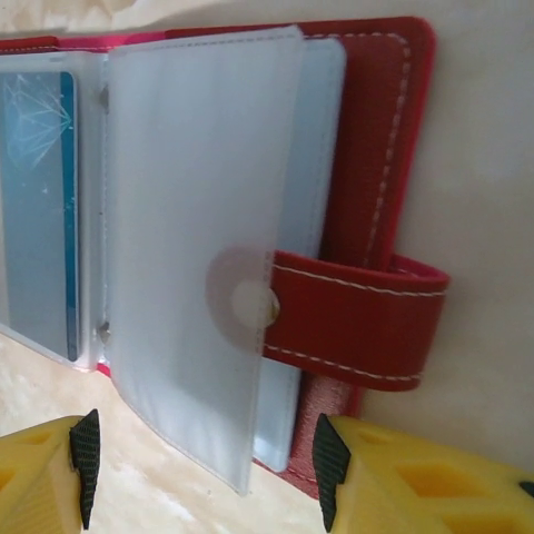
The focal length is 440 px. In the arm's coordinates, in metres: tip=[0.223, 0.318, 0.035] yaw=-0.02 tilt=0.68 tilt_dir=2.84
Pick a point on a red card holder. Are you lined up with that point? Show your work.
Red card holder: at (362, 306)
Where the gripper would land if lowered straight down: (226, 420)
Gap right in the picture ≈ 0.027 m
Gap up in the picture ≈ 0.034 m
Picture right, in the arm's axes = (cos(yaw), sin(yaw)) = (cos(-0.02), sin(-0.02)) = (1.000, -0.020)
Picture up, in the arm's axes = (-sin(yaw), cos(yaw)) = (0.020, 1.000)
Move = gap right · picture right + gap up · picture up = 0.027 · (1.000, -0.020) + 0.034 · (0.020, 1.000) = (0.028, 0.033) m
New position = tip + move = (0.223, 0.318) + (0.028, 0.033) = (0.251, 0.351) m
Length of the move = √(0.028² + 0.033²) = 0.043 m
Lined up (within 0.02 m)? 0.043 ≥ 0.02, so no
